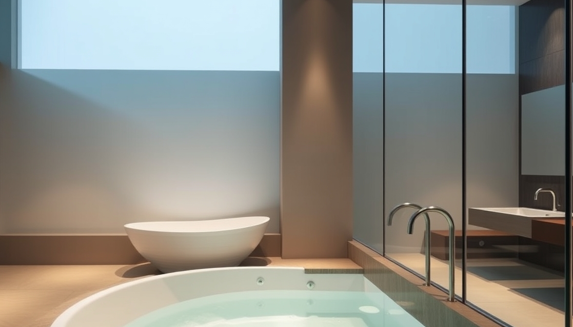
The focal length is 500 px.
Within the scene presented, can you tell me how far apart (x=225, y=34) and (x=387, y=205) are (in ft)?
7.74

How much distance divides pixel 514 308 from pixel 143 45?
3.96m

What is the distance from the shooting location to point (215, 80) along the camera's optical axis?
15.1 ft

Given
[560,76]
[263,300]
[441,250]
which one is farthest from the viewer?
[263,300]

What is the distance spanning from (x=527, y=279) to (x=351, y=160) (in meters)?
2.48

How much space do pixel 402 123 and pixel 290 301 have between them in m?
1.48

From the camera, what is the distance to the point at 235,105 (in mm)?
4605

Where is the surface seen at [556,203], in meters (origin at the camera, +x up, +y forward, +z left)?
(-0.13, 1.67, -0.89)

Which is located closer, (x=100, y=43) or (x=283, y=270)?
(x=283, y=270)

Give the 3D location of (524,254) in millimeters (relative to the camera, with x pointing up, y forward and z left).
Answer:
(-335, 1852, -871)

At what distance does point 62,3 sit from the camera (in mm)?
4646

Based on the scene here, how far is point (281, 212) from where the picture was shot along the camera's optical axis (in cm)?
434

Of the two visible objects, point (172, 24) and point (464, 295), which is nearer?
point (464, 295)

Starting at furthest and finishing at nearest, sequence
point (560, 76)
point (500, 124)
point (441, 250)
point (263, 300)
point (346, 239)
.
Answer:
point (346, 239)
point (263, 300)
point (441, 250)
point (500, 124)
point (560, 76)

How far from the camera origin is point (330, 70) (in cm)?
426

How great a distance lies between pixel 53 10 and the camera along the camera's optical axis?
183 inches

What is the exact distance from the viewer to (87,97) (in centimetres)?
449

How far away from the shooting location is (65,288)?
11.1 feet

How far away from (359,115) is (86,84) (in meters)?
2.47

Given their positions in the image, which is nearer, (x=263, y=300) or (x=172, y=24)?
(x=263, y=300)

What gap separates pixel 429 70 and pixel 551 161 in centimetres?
125

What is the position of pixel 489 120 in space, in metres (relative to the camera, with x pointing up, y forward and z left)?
(0.18, 2.16, -0.86)

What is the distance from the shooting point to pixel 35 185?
444 cm
